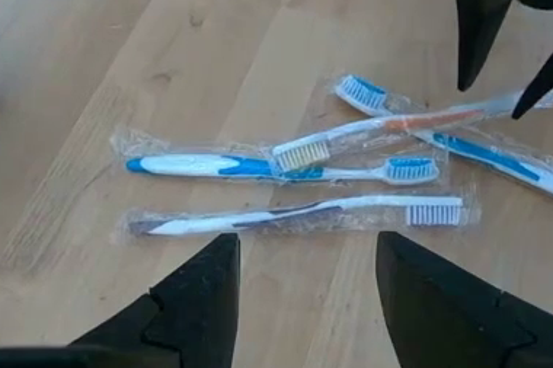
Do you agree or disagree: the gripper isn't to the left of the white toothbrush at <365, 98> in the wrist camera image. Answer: disagree
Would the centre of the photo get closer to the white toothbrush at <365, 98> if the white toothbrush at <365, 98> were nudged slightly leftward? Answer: yes
